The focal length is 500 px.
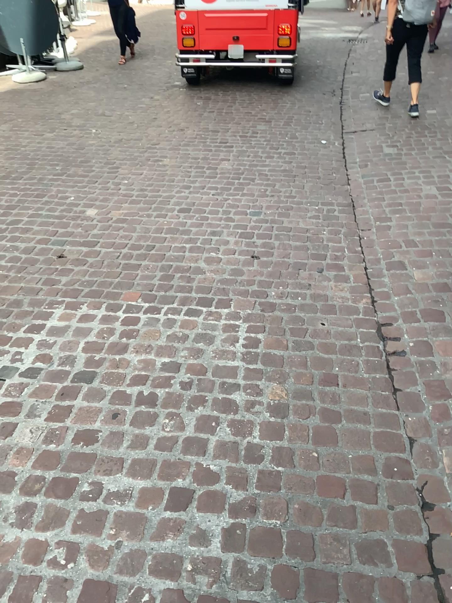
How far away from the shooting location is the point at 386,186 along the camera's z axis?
3852mm

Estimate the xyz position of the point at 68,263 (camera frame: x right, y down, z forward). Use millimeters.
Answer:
(-939, -187, 3002)

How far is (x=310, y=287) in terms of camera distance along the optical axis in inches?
106

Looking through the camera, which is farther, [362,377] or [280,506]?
[362,377]

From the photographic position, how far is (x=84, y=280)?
9.31ft

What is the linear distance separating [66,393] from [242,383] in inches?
28.7

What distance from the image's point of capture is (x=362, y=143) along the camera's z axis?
474 cm

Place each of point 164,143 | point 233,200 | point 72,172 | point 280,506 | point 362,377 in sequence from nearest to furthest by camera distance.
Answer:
point 280,506, point 362,377, point 233,200, point 72,172, point 164,143

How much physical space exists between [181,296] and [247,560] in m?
1.46

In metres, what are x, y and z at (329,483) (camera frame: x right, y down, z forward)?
(0.35, 0.62, 1.66)

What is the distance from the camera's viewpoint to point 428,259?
2836 mm

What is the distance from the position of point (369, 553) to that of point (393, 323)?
1.18 m

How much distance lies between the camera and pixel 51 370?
86.6 inches

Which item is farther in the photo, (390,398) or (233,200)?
(233,200)

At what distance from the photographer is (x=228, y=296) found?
2.65 meters

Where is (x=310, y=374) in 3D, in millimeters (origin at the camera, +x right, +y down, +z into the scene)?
(363, 336, 2119)

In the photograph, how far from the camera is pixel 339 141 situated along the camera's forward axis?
482 centimetres

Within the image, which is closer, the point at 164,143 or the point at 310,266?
the point at 310,266

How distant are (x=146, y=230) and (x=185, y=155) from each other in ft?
5.01

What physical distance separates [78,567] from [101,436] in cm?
49

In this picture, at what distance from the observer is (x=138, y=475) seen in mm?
1714

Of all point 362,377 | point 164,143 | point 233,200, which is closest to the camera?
point 362,377

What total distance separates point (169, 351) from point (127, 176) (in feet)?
7.65
